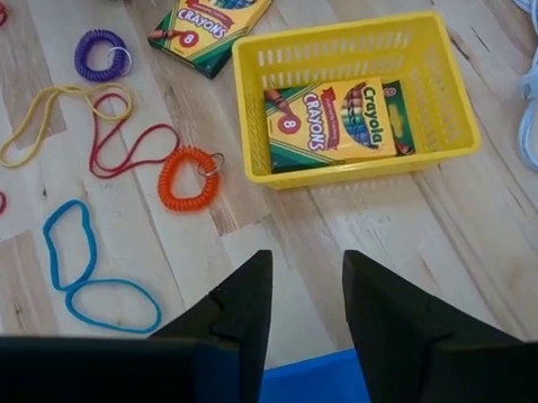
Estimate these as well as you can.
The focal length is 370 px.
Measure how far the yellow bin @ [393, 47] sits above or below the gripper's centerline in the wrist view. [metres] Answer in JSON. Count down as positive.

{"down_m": -0.069}

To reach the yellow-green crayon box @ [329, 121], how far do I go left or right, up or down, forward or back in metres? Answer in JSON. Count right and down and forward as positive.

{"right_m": 0.033, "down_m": -0.014, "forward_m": 0.200}

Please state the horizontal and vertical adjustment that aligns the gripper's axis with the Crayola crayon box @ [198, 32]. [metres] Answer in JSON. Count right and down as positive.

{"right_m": -0.078, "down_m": -0.084}

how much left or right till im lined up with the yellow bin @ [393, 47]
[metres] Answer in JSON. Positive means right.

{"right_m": 0.082}

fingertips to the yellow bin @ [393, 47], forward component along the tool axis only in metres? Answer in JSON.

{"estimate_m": 0.212}

